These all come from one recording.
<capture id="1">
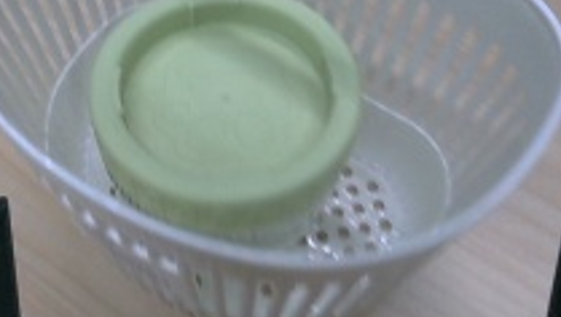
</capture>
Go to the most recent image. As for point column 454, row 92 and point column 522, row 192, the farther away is point column 522, row 192.
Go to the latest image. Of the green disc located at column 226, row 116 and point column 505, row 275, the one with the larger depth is point column 505, row 275.
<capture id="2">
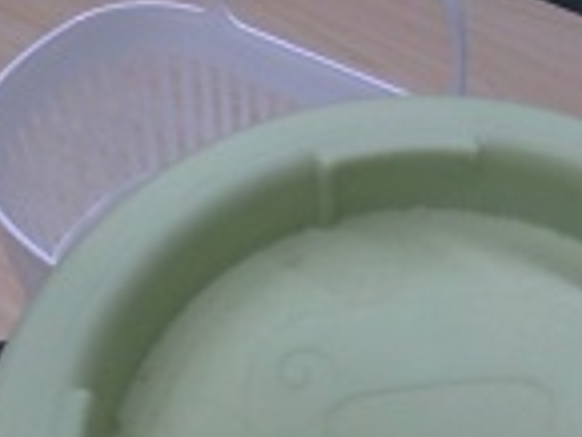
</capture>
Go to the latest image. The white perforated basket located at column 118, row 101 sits 31.5 centimetres from the camera.
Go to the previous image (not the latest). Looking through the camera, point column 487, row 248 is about 23.4 centimetres away.
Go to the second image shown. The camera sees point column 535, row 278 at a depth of 8.0 centimetres.
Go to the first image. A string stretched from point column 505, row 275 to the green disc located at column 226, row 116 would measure 13.1 centimetres.
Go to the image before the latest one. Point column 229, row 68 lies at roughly 17.9 centimetres from the camera.
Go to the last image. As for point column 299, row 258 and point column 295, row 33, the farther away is point column 295, row 33.
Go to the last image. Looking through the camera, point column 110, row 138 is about 32.1 centimetres away.
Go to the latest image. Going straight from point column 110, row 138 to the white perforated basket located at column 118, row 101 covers 1.4 centimetres.
